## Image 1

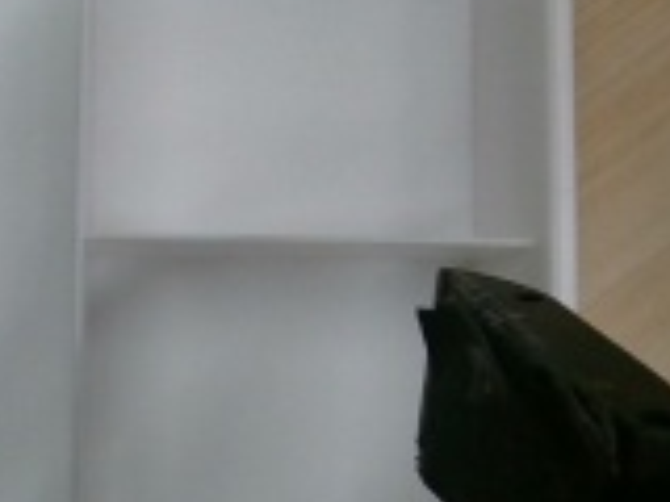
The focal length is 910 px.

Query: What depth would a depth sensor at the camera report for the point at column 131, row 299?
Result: Around 16.8cm.
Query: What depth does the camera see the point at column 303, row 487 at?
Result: Around 17.2cm.
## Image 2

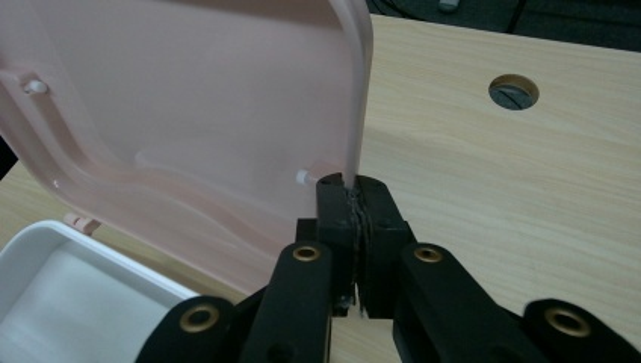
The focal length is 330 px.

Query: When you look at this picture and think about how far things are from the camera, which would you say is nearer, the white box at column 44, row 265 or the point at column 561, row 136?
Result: The white box at column 44, row 265.
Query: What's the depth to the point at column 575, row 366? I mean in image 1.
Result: Around 8.8cm.
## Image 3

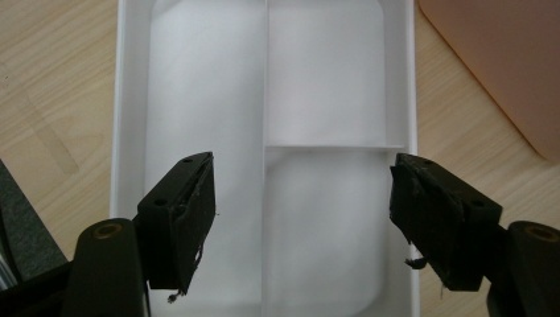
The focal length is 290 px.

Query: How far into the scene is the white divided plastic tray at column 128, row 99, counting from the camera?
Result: Around 16.1cm.
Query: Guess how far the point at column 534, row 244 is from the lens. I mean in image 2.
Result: Around 28.2cm.
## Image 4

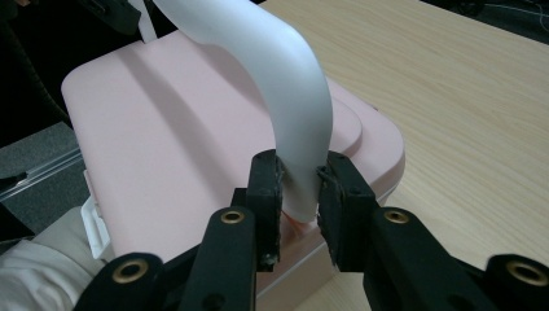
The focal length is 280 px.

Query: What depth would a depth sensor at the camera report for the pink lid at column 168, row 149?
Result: Around 16.3cm.
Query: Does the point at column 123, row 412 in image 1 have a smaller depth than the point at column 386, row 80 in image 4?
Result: Yes.
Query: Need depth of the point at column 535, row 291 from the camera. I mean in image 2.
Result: Around 26.7cm.
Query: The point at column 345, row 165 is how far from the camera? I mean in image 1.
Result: Around 18.0cm.
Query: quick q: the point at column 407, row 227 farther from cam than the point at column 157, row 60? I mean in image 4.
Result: No.
